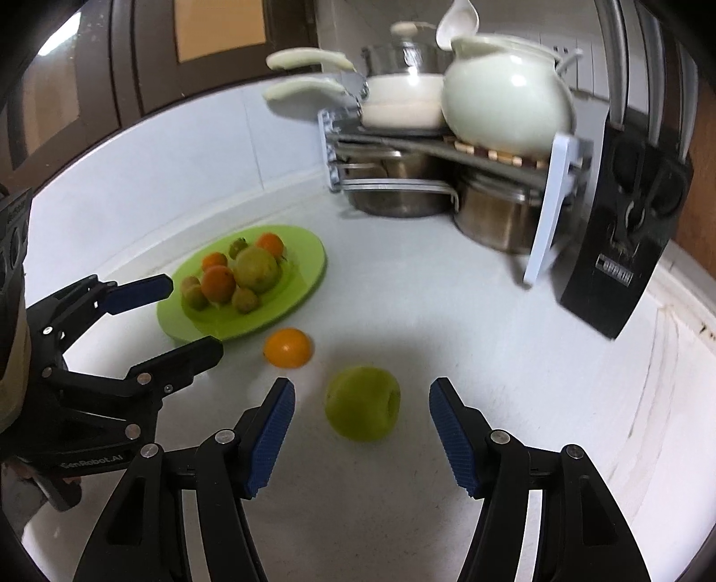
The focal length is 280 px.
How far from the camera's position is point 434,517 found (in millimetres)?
128

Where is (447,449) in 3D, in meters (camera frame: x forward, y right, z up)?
(0.089, 0.032, -0.053)

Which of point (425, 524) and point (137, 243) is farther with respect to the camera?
point (137, 243)

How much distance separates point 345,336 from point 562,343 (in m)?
0.209

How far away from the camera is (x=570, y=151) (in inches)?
6.04

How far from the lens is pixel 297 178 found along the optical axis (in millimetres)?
466

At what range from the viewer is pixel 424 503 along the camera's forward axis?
136mm

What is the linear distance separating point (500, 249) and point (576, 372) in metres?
0.191

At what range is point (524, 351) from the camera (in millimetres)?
212

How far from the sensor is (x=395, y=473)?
15.4 centimetres

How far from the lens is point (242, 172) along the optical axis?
0.402m

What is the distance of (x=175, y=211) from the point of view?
36.4 cm

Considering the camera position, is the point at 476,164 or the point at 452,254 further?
the point at 452,254

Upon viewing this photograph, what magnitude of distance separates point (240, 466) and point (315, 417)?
127mm

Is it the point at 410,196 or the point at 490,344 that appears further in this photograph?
the point at 410,196

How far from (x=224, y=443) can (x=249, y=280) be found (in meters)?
0.219

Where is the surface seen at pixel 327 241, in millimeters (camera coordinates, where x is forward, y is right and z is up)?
(370, -47, 91)
